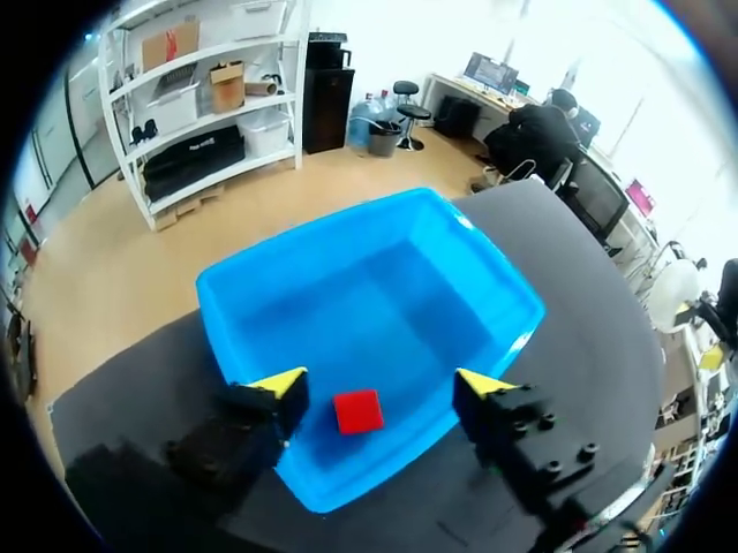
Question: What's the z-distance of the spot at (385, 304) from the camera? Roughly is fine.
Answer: Roughly 23cm

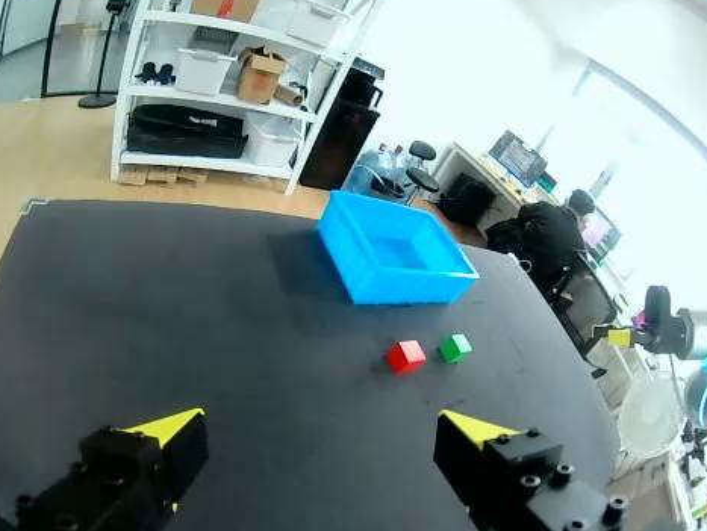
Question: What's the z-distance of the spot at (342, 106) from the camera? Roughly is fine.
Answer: Roughly 185cm

